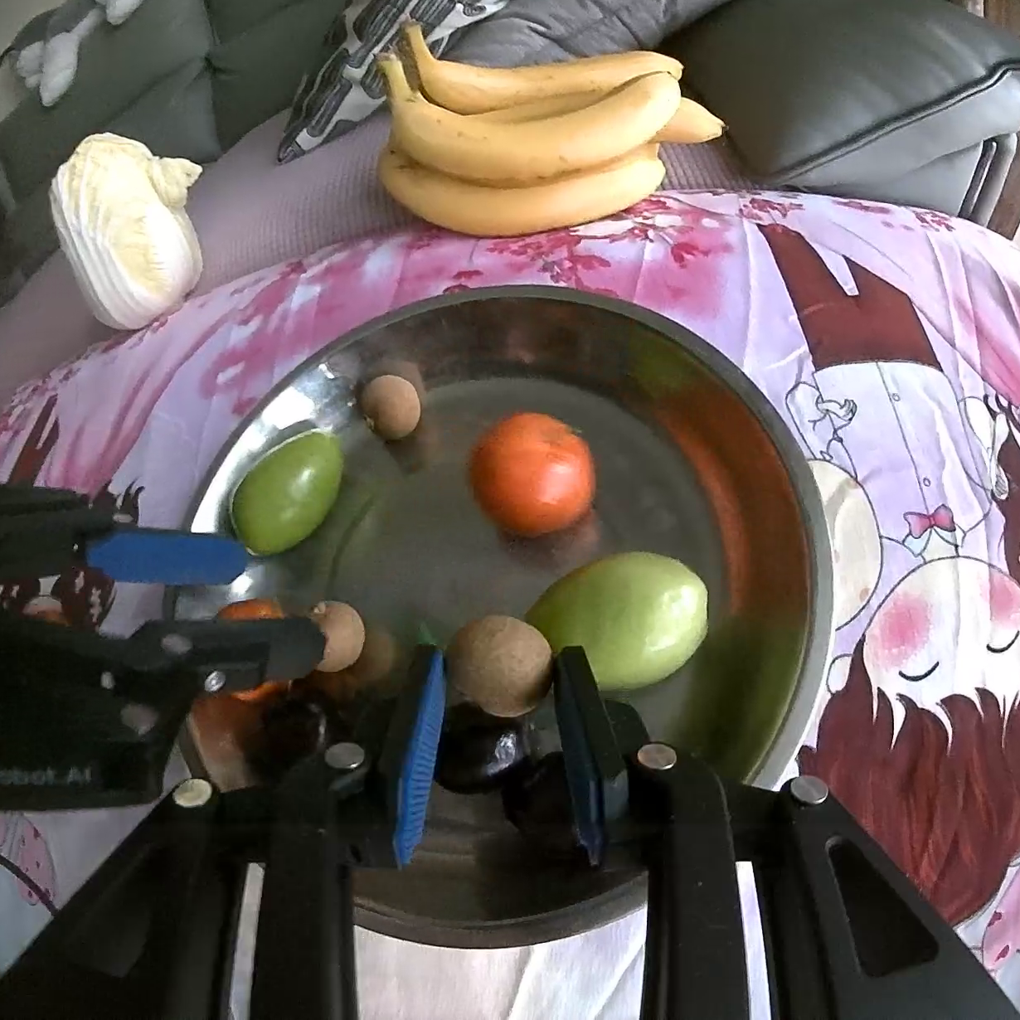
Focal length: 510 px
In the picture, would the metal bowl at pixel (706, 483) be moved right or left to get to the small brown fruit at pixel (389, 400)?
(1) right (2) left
(2) left
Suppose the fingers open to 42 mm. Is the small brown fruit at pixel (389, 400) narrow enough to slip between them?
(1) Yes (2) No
(1) Yes
